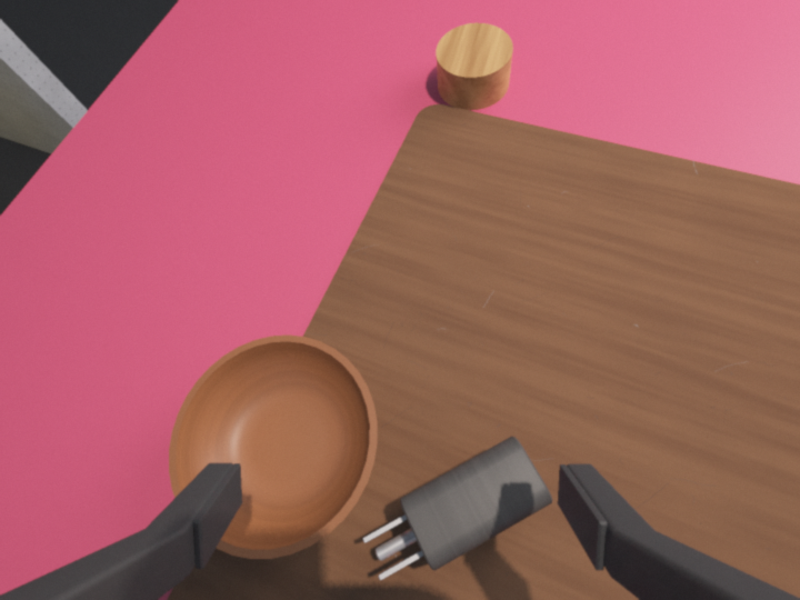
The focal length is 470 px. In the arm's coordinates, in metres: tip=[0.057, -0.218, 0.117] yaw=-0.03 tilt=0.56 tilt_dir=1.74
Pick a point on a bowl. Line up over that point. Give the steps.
Bowl: pixel (280, 440)
Going straight down, the gripper lands at: (422, 489)
Offset right in the picture ≈ -0.062 m
Offset up in the picture ≈ 0.020 m
Picture right, in the arm's axes = (cos(yaw), sin(yaw)) = (cos(-0.03), sin(-0.03)) = (1.000, -0.030)
Picture up, in the arm's axes = (-sin(yaw), cos(yaw)) = (0.030, 1.000)
Move = offset right × picture right + offset up × picture up = -0.062 × (1.000, -0.030) + 0.020 × (0.030, 1.000) = (-0.061, 0.022) m
New position = tip + move = (0.057, -0.218) + (-0.061, 0.022) = (-0.004, -0.196) m
Distance to move = √((-0.061)² + 0.022²) = 0.065 m
Already lined up (within 0.02 m)? 0.065 ≥ 0.02, so no
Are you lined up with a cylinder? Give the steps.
Cylinder: pixel (473, 66)
Going straight down, the gripper lands at: (422, 489)
Offset right in the picture ≈ 0.033 m
Offset up in the picture ≈ 0.213 m
Picture right, in the arm's axes = (cos(yaw), sin(yaw)) = (cos(-0.03), sin(-0.03)) = (1.000, -0.030)
Picture up, in the arm's axes = (-sin(yaw), cos(yaw)) = (0.030, 1.000)
Move = offset right × picture right + offset up × picture up = 0.033 × (1.000, -0.030) + 0.213 × (0.030, 1.000) = (0.039, 0.212) m
New position = tip + move = (0.057, -0.218) + (0.039, 0.212) = (0.096, -0.006) m
Distance to move = √(0.039² + 0.212²) = 0.216 m
Lined up (within 0.02 m)? 0.216 ≥ 0.02, so no
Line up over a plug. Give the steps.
Plug: pixel (467, 506)
Going straight down, the gripper lands at: (422, 489)
Offset right in the picture ≈ 0.018 m
Offset up in the picture ≈ -0.005 m
Picture right, in the arm's axes = (cos(yaw), sin(yaw)) = (cos(-0.03), sin(-0.03)) = (1.000, -0.030)
Picture up, in the arm's axes = (-sin(yaw), cos(yaw)) = (0.030, 1.000)
Move = offset right × picture right + offset up × picture up = 0.018 × (1.000, -0.030) + (-0.005) × (0.030, 1.000) = (0.018, -0.006) m
New position = tip + move = (0.057, -0.218) + (0.018, -0.006) = (0.075, -0.224) m
Distance to move = √(0.018² + (-0.006)²) = 0.019 m
Already lined up (within 0.02 m)? 0.019 < 0.02, so yes
